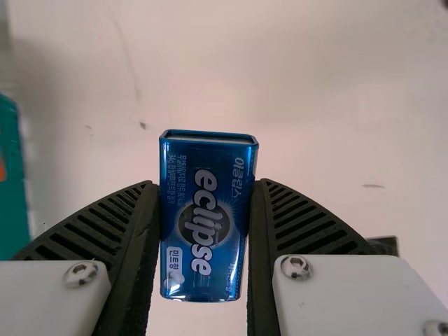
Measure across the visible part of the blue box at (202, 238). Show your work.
Actual size: about 7.7 cm
Edges: (198, 301), (209, 131)
Size in the image = sqrt((209 - 198)^2 + (301 - 131)^2) = 170 px
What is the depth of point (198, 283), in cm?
12.3
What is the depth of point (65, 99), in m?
0.281
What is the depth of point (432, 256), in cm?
29.3
